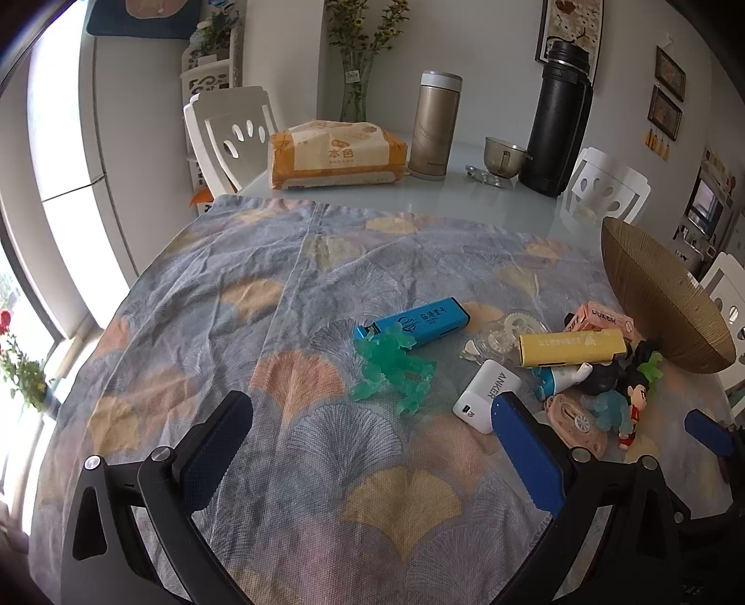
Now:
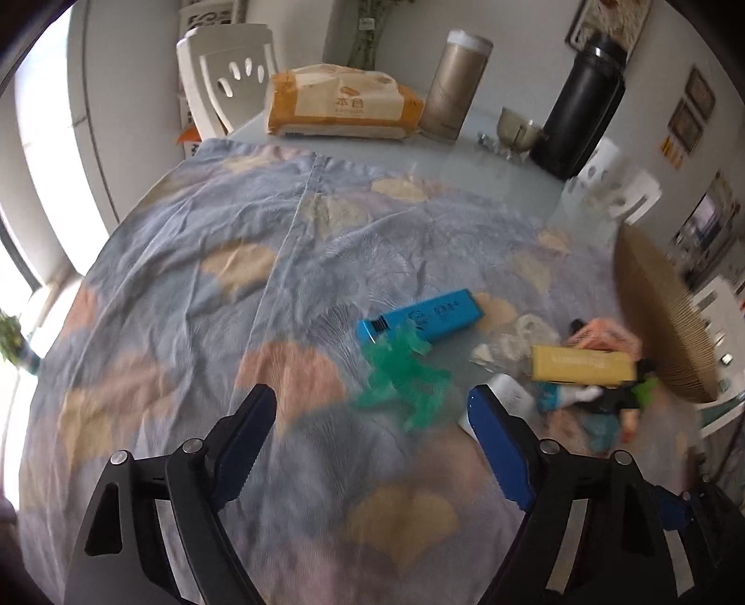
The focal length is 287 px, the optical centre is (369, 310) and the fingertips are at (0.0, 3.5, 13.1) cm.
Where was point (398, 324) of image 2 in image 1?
[387, 327]
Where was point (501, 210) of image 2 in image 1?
[488, 230]
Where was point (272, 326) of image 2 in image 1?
[281, 339]
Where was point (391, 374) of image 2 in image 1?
[382, 367]
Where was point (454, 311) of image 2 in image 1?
[441, 315]
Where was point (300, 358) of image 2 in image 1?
[305, 362]
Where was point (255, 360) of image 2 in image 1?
[267, 366]
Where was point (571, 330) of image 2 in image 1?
[565, 324]
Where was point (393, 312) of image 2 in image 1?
[384, 319]
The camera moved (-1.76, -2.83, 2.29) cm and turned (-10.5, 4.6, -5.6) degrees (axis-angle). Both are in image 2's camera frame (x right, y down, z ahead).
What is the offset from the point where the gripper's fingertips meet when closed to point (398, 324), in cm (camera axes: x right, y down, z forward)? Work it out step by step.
In image 1: (387, 327)
Lens distortion: small
Corrected for the turn = (387, 327) rotated by (10.5, -4.6, 5.6) degrees = (365, 275)
Shift in y = 275 - 324 = -49 px
Pixels from centre = 275 - 310 = -35 px
Depth = (focal length * move down - pixels from centre * move ahead) / shift = (287 * (-2.83) - (-35) * 2.29) / (-49) = (-812.21 - (-80.15)) / (-49) = -732.06 / (-49) = 14.9 cm
Right of the camera = (x - centre x) * depth / focal length = (398 - 369) * 14.9 / 287 = 1.5 cm
Down from the camera = (y - centre y) * depth / focal length = (324 - 310) * 14.9 / 287 = 0.7 cm
Offset = (right, down, depth) - fingertips = (1.5, 0.7, 14.9) - (0.0, 3.5, 13.1) = (1.5, -2.8, 1.8) cm
Between the fingers? no
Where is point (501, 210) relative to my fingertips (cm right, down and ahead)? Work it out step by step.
In image 1: (488, 230)
Lens distortion: too large to triangulate
Depth by eye ≈ 28.5 cm
Right of the camera ≈ 15.0 cm
Down from the camera ≈ -11.4 cm
Offset = (right, down, depth) - fingertips = (15.0, -11.4, 28.5) - (0.0, 3.5, 13.1) = (15.0, -14.9, 15.4) cm
Between the fingers? no
